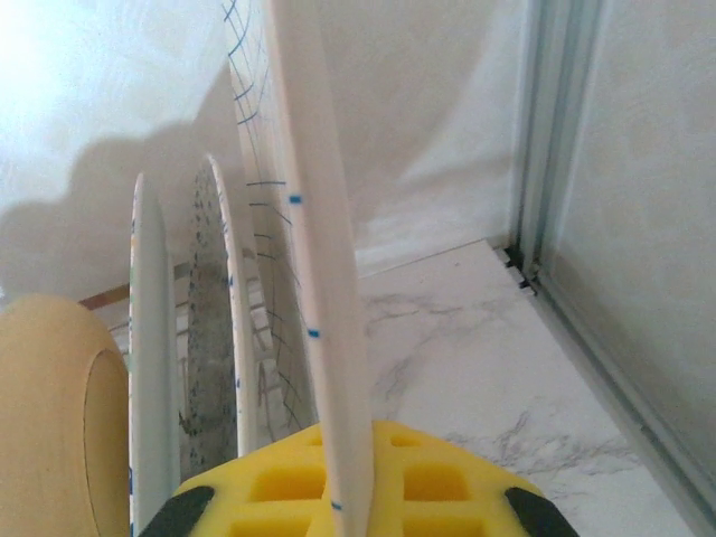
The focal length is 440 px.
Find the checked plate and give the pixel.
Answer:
[304,245]

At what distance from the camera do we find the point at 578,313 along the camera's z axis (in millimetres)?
411

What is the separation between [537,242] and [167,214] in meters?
0.34

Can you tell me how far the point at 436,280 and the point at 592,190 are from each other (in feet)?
0.51

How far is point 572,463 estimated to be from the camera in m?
0.30

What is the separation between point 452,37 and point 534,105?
89mm

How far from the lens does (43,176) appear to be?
0.30 meters

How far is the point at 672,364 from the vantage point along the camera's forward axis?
325 mm

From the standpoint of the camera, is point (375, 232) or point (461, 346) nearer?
point (461, 346)

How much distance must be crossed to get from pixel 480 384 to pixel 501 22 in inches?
10.68

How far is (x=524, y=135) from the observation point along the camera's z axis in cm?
37.3

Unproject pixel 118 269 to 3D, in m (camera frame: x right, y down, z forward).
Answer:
(-0.202, -0.003, 0.370)

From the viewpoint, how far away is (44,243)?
1.099ft

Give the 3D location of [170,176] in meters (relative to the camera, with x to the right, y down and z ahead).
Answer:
(-0.138, -0.071, 0.324)

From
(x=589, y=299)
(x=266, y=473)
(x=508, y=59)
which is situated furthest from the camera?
(x=589, y=299)

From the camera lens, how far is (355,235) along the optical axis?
411 mm

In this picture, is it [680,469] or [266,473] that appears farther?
[680,469]

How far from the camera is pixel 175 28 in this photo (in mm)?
260
